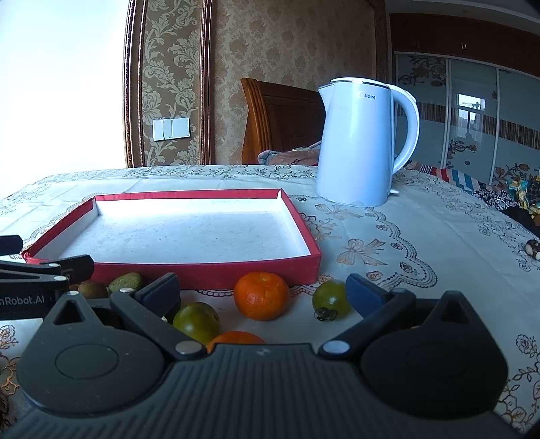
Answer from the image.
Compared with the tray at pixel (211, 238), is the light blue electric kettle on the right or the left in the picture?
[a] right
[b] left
a
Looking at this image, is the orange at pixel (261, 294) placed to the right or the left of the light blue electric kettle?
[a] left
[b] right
a
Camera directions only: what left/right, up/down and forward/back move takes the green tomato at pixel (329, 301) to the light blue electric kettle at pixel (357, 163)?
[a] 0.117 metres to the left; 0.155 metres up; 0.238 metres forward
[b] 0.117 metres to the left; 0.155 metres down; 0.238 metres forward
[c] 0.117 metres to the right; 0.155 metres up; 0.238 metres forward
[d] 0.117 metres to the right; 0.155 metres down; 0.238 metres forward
c
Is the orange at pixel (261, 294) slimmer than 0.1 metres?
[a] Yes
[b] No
a
